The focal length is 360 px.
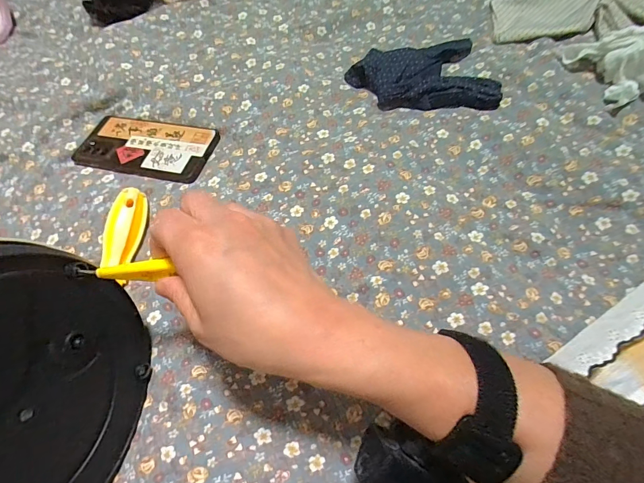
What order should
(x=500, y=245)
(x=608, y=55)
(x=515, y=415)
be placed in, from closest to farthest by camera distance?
(x=515, y=415)
(x=500, y=245)
(x=608, y=55)

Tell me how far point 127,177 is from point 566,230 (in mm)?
451

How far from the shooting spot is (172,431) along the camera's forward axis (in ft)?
0.903

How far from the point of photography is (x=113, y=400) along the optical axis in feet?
0.889

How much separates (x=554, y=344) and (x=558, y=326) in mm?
16

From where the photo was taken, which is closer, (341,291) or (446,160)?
(341,291)

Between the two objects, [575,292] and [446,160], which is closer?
[575,292]

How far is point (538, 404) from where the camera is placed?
185 millimetres

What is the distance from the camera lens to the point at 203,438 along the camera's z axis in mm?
274

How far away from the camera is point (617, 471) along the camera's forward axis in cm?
17.3

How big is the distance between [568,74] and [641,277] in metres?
0.223

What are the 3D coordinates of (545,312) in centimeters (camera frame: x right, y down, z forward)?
(18.2, 5.8, 29.4)

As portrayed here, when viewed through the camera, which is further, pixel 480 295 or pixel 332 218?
pixel 332 218

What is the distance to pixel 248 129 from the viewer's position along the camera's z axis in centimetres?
39.9

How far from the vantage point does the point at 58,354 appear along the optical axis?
0.230 m

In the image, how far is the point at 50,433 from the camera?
8.94 inches

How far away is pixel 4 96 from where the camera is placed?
0.477 m

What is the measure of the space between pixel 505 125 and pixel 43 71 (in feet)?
1.949

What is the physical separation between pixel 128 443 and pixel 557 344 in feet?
1.140

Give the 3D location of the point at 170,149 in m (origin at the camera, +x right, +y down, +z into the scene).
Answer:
(-0.170, -0.104, 0.405)

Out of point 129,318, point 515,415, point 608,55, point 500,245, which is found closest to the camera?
point 515,415

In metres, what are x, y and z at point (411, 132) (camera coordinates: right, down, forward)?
(0.094, -0.114, 0.375)

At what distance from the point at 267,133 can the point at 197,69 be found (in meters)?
0.153
